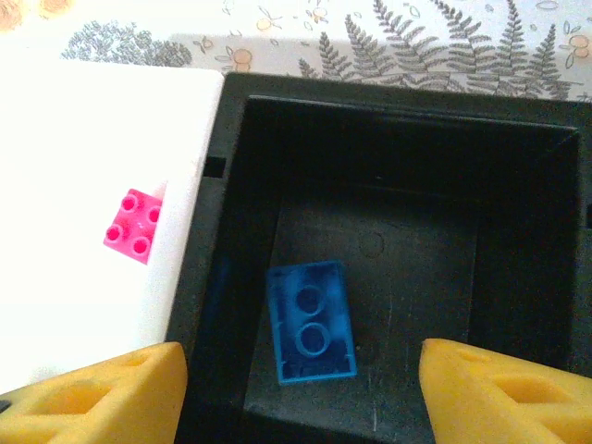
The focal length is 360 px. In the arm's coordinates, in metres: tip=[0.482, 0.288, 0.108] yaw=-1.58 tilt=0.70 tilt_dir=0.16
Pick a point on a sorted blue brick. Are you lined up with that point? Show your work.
Sorted blue brick: at (310, 319)
Going straight down, the gripper lands at: (322, 342)
Error right in the picture ≈ -0.004 m
Error up in the picture ≈ 0.009 m
Picture right, in the arm's axes = (cos(yaw), sin(yaw)) = (cos(-1.58), sin(-1.58)) = (-0.009, -1.000)
Picture up, in the arm's axes = (-sin(yaw), cos(yaw)) = (1.000, -0.009)
Move = error right × picture right + error up × picture up = -0.004 × (-0.009, -1.000) + 0.009 × (1.000, -0.009) = (0.009, 0.004) m
Goal = tip + move = (0.482, 0.288) + (0.009, 0.004) = (0.491, 0.292) m
Distance to move = √(0.009² + 0.004²) = 0.010 m
Lined up (within 0.02 m)? 0.010 < 0.02, so yes
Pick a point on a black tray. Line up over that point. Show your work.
Black tray: at (222, 185)
Going straight down, the gripper lands at: (322, 342)
Error right in the picture ≈ -0.024 m
Error up in the picture ≈ 0.051 m
Picture right, in the arm's axes = (cos(yaw), sin(yaw)) = (cos(-1.58), sin(-1.58)) = (-0.009, -1.000)
Picture up, in the arm's axes = (-sin(yaw), cos(yaw)) = (1.000, -0.009)
Move = error right × picture right + error up × picture up = -0.024 × (-0.009, -1.000) + 0.051 × (1.000, -0.009) = (0.051, 0.024) m
Goal = tip + move = (0.482, 0.288) + (0.051, 0.024) = (0.533, 0.312) m
Distance to move = √(0.051² + 0.024²) = 0.056 m
Lined up already (within 0.02 m)? 0.056 ≥ 0.02, so no
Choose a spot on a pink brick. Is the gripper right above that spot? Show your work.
Pink brick: at (134, 224)
Going straight down, the gripper lands at: (322, 342)
Error right in the picture ≈ -0.090 m
Error up in the picture ≈ 0.055 m
Picture right, in the arm's axes = (cos(yaw), sin(yaw)) = (cos(-1.58), sin(-1.58)) = (-0.009, -1.000)
Picture up, in the arm's axes = (-sin(yaw), cos(yaw)) = (1.000, -0.009)
Move = error right × picture right + error up × picture up = -0.090 × (-0.009, -1.000) + 0.055 × (1.000, -0.009) = (0.056, 0.090) m
Goal = tip + move = (0.482, 0.288) + (0.056, 0.090) = (0.538, 0.378) m
Distance to move = √(0.056² + 0.090²) = 0.106 m
Lined up (within 0.02 m)? 0.106 ≥ 0.02, so no
